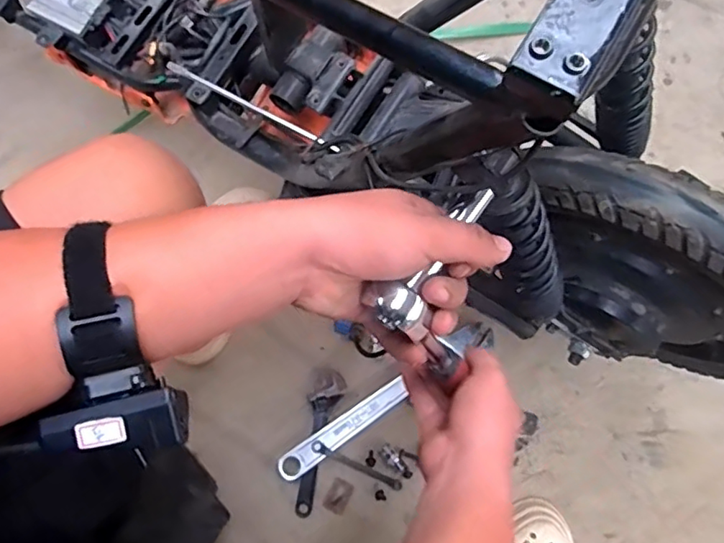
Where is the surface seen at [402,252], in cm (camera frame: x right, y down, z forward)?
(2.2, -1.0, 31.2)

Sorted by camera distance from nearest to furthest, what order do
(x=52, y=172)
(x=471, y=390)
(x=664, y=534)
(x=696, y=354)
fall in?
(x=52, y=172), (x=471, y=390), (x=696, y=354), (x=664, y=534)

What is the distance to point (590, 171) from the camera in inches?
19.24

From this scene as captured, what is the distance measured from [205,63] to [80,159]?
315mm

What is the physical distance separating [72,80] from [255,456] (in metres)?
0.690

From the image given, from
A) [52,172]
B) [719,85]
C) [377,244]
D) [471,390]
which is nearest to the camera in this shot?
[377,244]

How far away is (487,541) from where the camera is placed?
1.189 feet

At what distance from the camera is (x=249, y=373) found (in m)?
0.863

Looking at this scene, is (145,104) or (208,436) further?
(208,436)

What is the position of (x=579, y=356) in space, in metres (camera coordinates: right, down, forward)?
(0.233, 0.090, 0.621)

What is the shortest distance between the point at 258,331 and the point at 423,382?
1.376 feet

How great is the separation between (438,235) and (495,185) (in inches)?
2.19

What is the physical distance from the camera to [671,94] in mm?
948

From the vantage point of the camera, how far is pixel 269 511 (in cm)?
82.5

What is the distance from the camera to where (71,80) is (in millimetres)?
960

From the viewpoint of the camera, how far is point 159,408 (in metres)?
0.305

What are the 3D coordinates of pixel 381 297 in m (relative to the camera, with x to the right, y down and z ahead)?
(0.011, 0.015, 0.334)

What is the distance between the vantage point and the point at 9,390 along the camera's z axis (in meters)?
0.290

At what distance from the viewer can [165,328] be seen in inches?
11.98

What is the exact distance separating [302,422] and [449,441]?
1.470 feet

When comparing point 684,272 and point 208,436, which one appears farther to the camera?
point 208,436

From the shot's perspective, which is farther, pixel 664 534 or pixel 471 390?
pixel 664 534

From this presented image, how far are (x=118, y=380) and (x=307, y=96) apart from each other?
38.1cm
